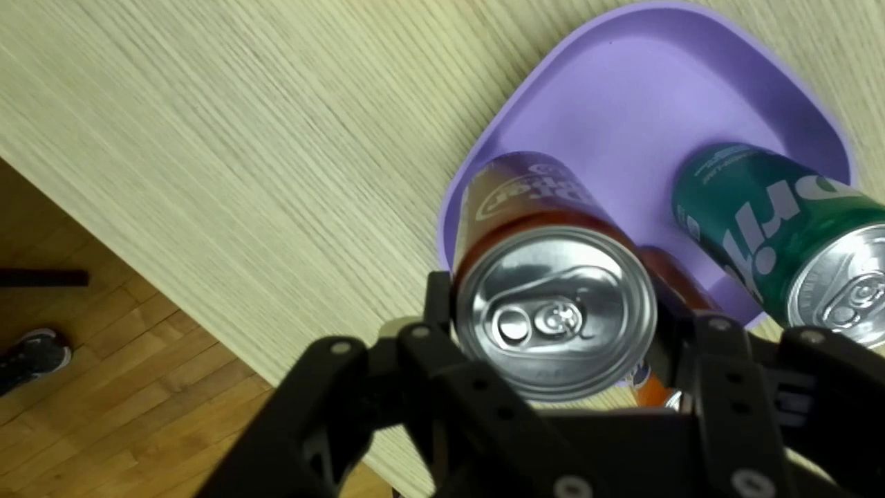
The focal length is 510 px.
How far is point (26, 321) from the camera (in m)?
1.20
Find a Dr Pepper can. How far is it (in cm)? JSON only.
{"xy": [553, 277], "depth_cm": 13.7}
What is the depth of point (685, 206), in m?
0.26
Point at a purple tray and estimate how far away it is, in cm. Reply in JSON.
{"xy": [650, 97], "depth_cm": 25.2}
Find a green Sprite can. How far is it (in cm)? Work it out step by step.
Position in the image: (774, 214)
Opposite edges: (758, 304), (818, 172)
Size in the image = √((818 − 758)² + (304 − 172)²) = 145 px
Physical size ≈ 6.1 cm
Distance from the camera = focal length × physical size ÷ size in the image = 510 × 6.1 ÷ 145 = 21.5 cm
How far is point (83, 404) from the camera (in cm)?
129.8
